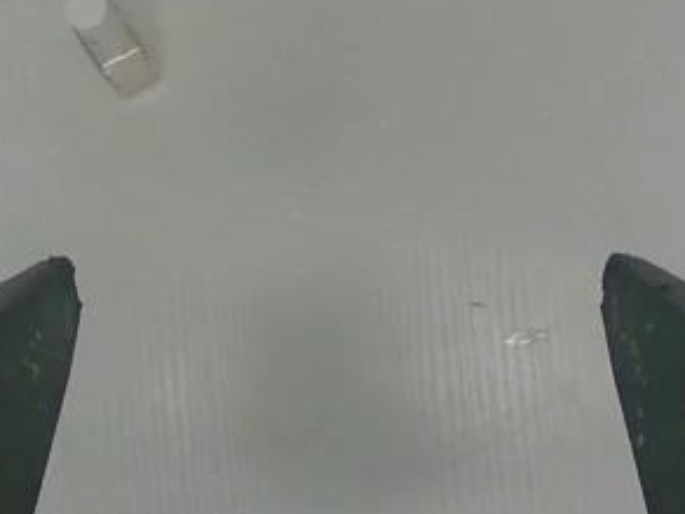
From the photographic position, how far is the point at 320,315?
15.01 inches

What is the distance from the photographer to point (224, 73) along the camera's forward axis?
389mm

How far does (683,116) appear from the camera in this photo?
389 millimetres

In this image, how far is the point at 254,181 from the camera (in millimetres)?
385

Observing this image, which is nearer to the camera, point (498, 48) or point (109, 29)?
point (109, 29)

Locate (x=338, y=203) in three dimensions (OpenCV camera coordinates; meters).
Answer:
(-0.001, -0.023, 0.385)

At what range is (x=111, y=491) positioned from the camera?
37.5 cm

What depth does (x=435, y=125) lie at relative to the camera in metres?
0.388

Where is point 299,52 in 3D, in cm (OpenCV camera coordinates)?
(-1.9, -8.8, 39.0)

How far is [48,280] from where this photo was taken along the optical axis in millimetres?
137

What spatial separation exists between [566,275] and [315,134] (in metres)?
0.121

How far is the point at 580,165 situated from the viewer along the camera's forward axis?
387 mm

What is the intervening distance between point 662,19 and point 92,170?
25.5cm

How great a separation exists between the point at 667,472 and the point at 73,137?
31.7 cm

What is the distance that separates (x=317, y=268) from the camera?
15.07 inches

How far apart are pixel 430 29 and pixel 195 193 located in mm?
123

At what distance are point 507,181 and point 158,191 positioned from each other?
0.147m

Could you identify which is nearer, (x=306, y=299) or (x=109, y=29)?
(x=109, y=29)

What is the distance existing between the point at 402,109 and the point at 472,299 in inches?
3.37

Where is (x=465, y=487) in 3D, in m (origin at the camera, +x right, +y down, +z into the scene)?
(0.049, 0.091, 0.376)
